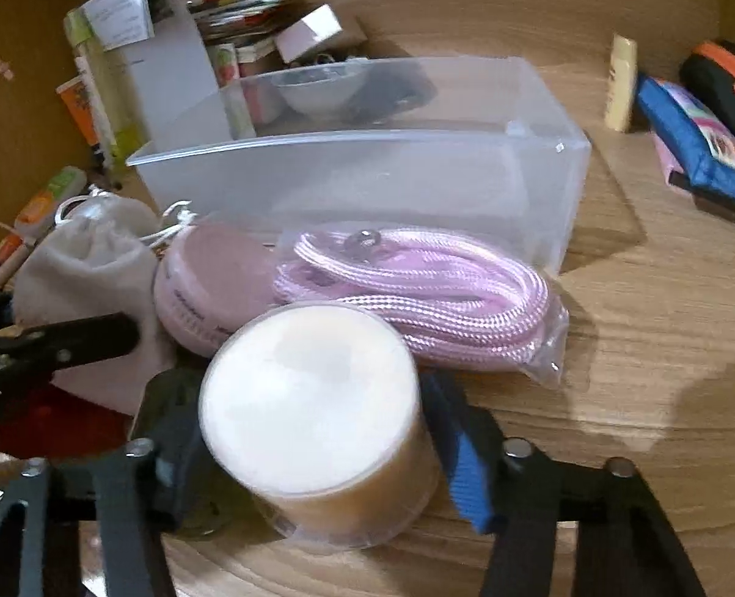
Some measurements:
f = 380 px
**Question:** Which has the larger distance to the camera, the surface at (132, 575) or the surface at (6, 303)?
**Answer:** the surface at (6, 303)

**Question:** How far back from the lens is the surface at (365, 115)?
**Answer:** roughly 29.8 centimetres

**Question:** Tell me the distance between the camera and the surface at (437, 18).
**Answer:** roughly 31.4 centimetres

